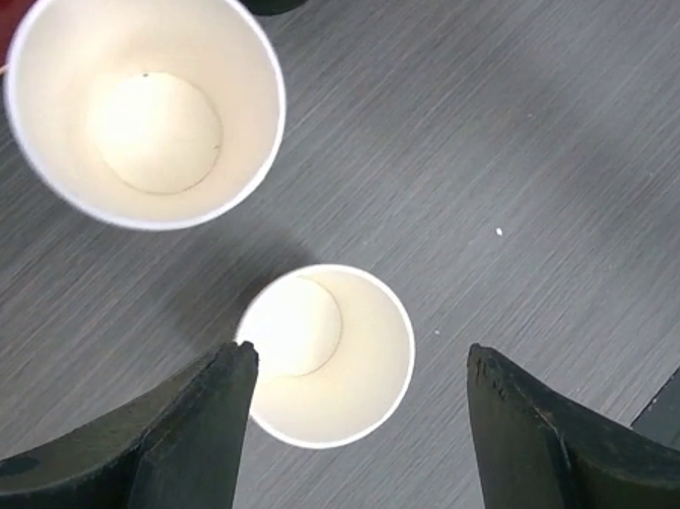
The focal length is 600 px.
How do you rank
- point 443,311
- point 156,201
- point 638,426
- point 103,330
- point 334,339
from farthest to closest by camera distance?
point 638,426 → point 443,311 → point 334,339 → point 103,330 → point 156,201

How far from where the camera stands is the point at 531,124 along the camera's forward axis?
1.325ft

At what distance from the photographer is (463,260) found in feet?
1.30

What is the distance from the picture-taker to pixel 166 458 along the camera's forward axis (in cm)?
8.7

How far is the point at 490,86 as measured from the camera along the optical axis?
15.51 inches

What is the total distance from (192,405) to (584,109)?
39.2 centimetres

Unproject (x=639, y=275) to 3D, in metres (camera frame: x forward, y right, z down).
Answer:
(0.435, 0.226, 0.016)

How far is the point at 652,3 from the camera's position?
1.393 feet

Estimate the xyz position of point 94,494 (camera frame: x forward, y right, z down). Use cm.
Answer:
(6.4, -2.7, 2.6)

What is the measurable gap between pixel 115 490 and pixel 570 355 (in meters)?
0.41

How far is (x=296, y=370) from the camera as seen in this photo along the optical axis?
1.185 ft

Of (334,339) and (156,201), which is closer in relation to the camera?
(156,201)

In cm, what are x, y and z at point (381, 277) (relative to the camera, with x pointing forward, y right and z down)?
(38.1, 2.7, 1.5)

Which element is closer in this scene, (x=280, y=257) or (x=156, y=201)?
(x=156, y=201)

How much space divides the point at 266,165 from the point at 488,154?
0.733 ft

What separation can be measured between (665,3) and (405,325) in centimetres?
33.3

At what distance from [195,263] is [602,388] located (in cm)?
30.7

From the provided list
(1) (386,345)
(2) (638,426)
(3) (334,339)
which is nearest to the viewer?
(1) (386,345)

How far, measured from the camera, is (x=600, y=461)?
0.07 meters

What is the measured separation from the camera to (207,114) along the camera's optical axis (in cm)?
31.0

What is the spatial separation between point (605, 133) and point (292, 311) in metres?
0.26

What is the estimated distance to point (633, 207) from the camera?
16.93 inches

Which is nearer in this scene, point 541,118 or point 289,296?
point 289,296
